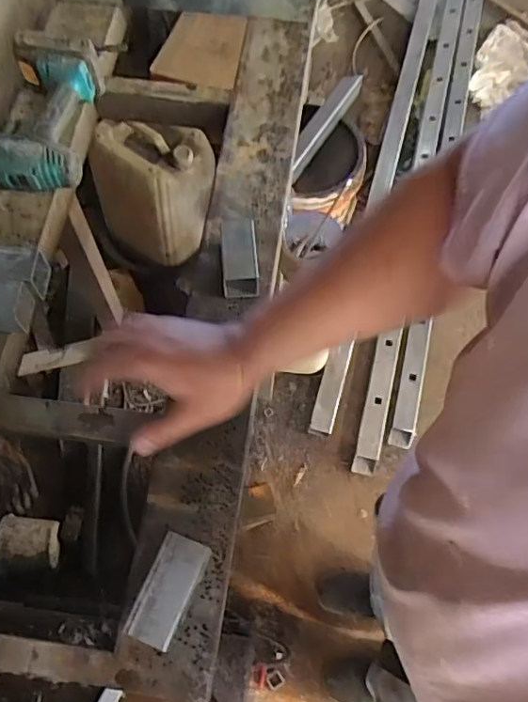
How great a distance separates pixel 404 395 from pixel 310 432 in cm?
28.5

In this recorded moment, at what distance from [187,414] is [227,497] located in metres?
0.149

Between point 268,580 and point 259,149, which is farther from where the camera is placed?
point 268,580

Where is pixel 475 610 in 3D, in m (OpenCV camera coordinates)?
(0.119, 0.146, 0.304)

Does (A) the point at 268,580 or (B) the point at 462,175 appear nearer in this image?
(B) the point at 462,175

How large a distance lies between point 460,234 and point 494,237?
0.064 m

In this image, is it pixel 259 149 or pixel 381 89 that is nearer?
pixel 259 149

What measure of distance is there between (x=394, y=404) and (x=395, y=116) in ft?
3.177

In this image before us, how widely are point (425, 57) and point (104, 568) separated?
1861mm

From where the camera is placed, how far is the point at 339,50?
2.064m

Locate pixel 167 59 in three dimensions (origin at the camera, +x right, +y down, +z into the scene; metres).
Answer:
(-0.226, -0.664, 1.392)

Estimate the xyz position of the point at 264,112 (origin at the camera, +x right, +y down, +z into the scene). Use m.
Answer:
(0.000, -0.318, 0.812)

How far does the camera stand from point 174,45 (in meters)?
1.386

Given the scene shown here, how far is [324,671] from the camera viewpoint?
119.7 centimetres

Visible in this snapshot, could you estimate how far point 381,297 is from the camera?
47.4cm

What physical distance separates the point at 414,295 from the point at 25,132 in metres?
0.537

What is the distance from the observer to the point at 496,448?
283 millimetres

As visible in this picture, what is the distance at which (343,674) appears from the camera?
3.913ft

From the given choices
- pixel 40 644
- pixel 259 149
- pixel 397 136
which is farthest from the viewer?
pixel 397 136

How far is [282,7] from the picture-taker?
872mm

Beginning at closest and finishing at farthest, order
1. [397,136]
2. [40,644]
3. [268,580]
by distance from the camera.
1. [40,644]
2. [268,580]
3. [397,136]

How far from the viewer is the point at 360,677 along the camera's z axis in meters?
1.192

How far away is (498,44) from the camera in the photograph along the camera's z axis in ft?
6.669
